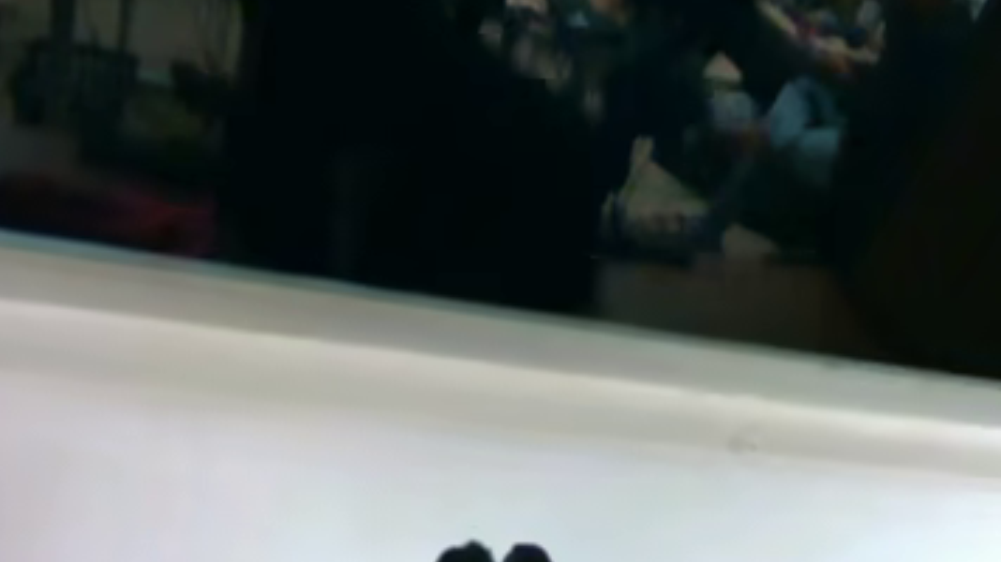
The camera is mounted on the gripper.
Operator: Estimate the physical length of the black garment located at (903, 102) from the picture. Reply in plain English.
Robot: The estimate for the length of the black garment located at (903, 102) is 131 mm.
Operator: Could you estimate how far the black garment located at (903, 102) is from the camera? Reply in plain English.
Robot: The black garment located at (903, 102) lies at roughly 424 mm from the camera.
